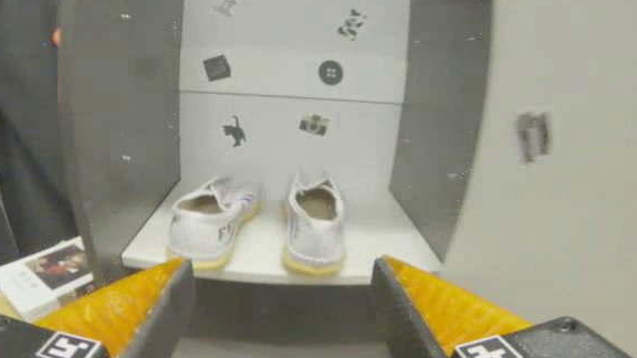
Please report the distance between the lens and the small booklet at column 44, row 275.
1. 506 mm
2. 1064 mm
1
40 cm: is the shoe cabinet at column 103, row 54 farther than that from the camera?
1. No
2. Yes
1
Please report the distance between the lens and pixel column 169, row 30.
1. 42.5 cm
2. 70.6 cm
1
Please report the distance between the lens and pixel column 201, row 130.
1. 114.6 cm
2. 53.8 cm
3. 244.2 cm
2
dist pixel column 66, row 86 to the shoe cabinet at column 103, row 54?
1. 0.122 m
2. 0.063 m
2
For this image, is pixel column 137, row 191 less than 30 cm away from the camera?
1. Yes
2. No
2
